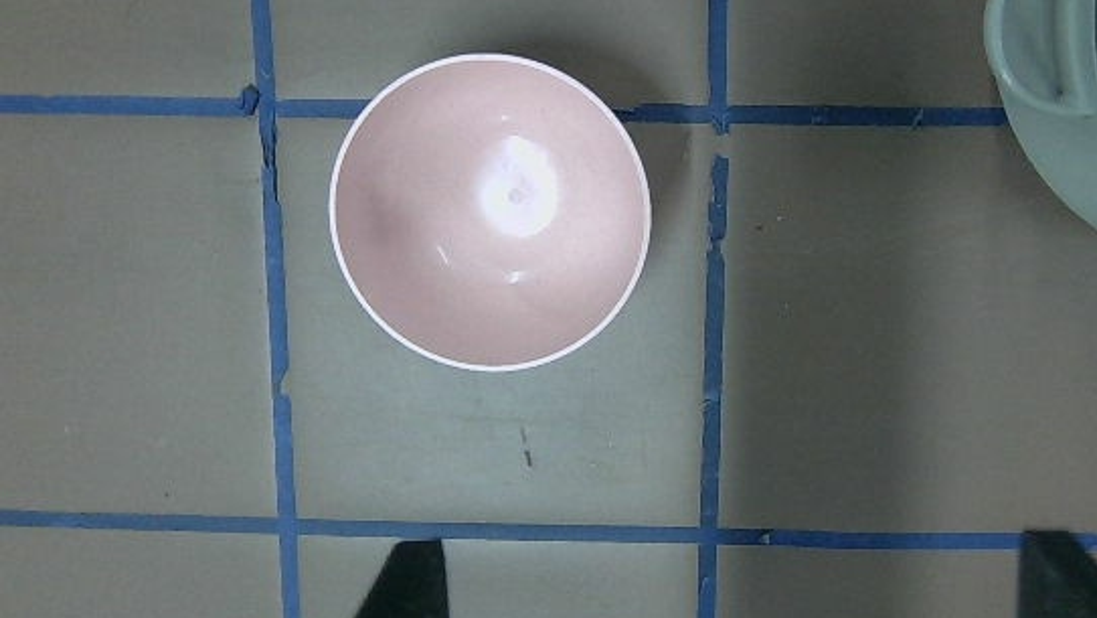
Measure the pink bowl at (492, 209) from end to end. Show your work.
Actual span ≈ 14.8 cm
Opposite edges: (330, 212), (648, 212)
Span in the image = 648 - 330 = 318 px
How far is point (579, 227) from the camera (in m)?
0.489
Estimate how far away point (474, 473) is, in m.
0.526
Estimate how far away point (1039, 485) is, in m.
0.520
